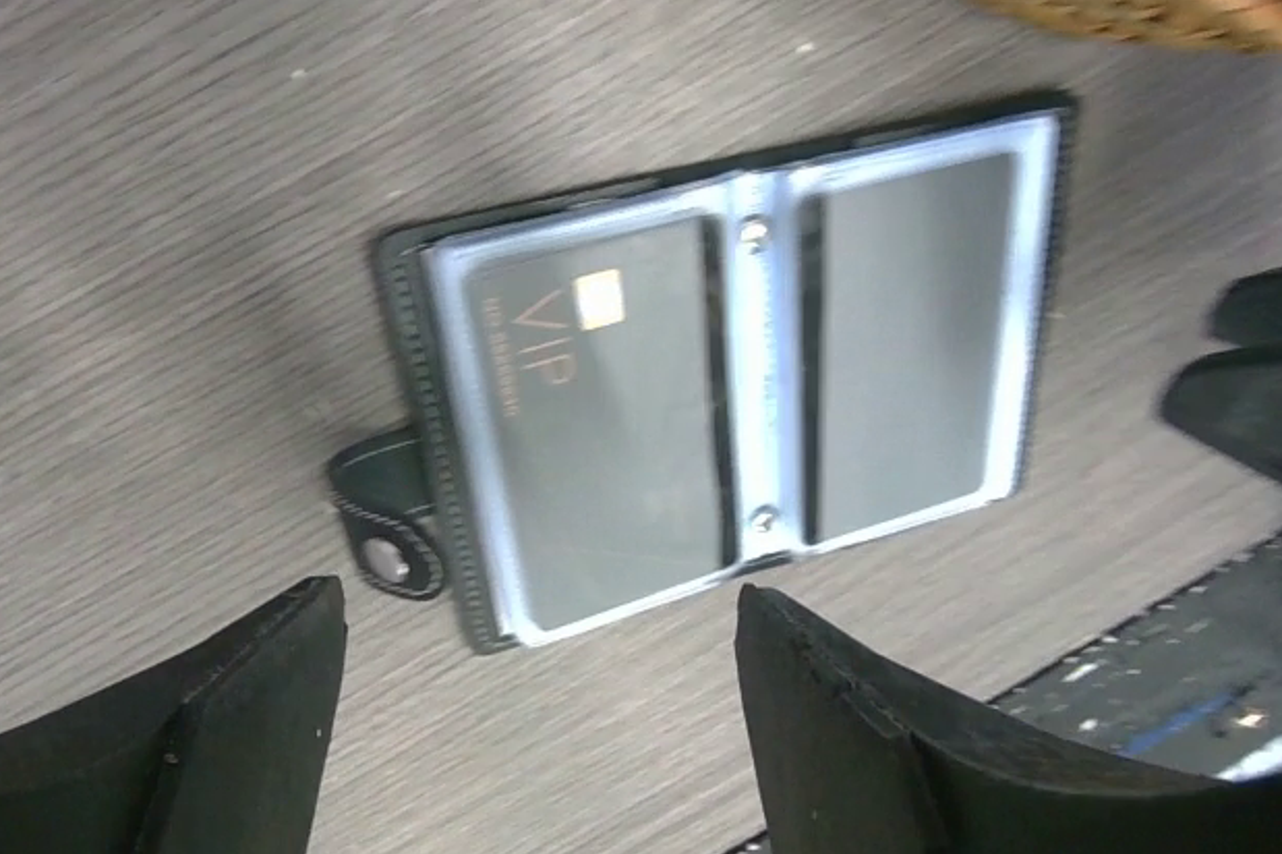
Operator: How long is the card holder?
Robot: Maybe 17.0 centimeters.
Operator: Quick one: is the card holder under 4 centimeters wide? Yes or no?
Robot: no
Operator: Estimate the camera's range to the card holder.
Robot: Close to 19.2 centimeters.
